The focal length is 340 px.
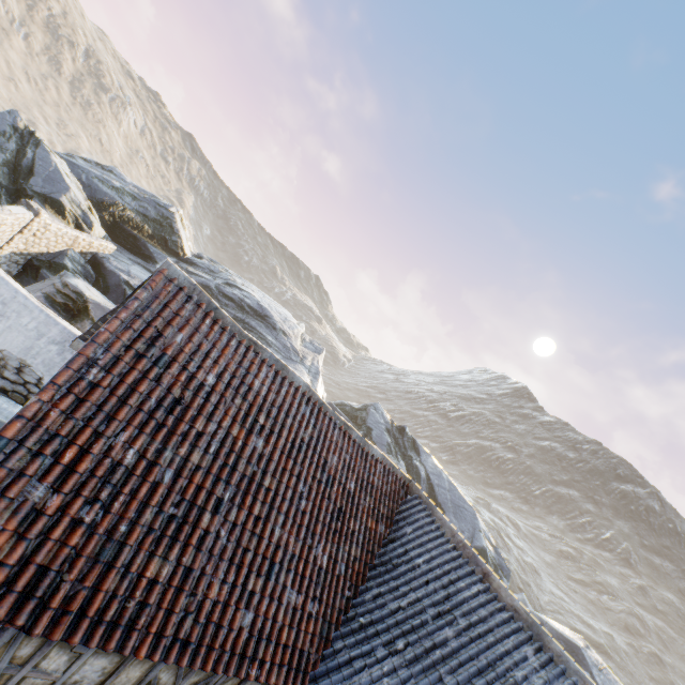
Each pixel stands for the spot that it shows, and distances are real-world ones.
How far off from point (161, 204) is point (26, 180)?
8.41 metres

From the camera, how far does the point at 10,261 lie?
42.7 feet

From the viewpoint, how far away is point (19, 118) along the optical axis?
50.3ft

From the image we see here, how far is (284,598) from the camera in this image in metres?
5.29

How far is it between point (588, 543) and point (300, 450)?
8575cm

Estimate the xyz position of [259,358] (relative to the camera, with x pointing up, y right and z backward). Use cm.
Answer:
(-29, -153, -631)

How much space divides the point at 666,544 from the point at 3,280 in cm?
10748

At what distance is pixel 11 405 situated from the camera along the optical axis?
772 cm

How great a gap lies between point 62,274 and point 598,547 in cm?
9072

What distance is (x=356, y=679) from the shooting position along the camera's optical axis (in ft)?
17.5

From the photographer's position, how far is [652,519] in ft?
245

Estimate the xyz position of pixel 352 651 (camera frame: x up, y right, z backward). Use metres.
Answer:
(-5.11, 0.17, -5.66)

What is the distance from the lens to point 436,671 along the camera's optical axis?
5406 mm

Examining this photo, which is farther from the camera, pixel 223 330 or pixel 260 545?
pixel 223 330

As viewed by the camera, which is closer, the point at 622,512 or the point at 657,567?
the point at 657,567

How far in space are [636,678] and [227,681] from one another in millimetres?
54879

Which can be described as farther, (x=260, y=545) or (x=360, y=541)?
(x=360, y=541)

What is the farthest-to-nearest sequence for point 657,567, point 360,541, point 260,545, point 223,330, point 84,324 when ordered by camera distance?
point 657,567 > point 84,324 > point 360,541 > point 223,330 > point 260,545

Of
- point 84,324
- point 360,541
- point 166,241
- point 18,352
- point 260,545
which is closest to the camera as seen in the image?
point 260,545

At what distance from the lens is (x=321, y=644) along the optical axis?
559cm

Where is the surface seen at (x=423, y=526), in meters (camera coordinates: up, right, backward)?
(-4.27, 1.88, -7.96)

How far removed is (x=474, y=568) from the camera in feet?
22.9

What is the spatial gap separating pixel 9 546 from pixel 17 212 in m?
12.3
